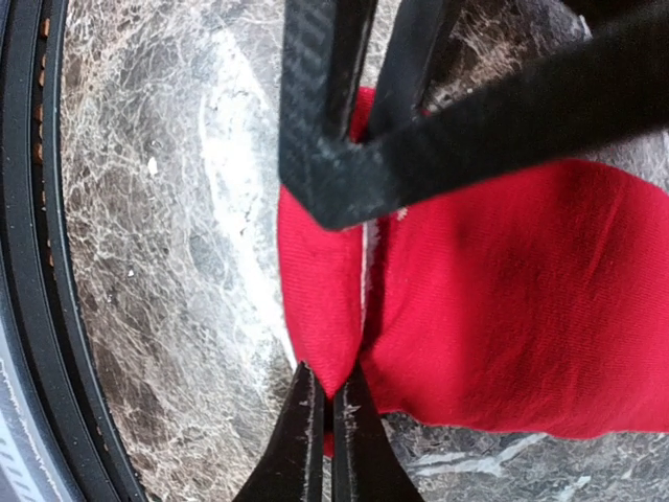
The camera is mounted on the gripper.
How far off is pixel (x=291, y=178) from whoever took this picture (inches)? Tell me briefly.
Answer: Pixel (x=291, y=178) lies at roughly 2.5 inches from the camera.
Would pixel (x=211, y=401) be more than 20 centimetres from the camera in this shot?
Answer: nope
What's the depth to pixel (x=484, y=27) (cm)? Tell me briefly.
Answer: Relative to the camera, pixel (x=484, y=27) sits at a depth of 8.0 centimetres.
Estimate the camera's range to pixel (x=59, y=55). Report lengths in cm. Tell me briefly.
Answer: The range from the camera to pixel (x=59, y=55) is 9.7 centimetres.
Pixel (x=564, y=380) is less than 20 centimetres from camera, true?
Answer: yep
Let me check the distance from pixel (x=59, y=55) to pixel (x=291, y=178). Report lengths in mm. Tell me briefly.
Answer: From pixel (x=59, y=55) to pixel (x=291, y=178) it is 119 millimetres.
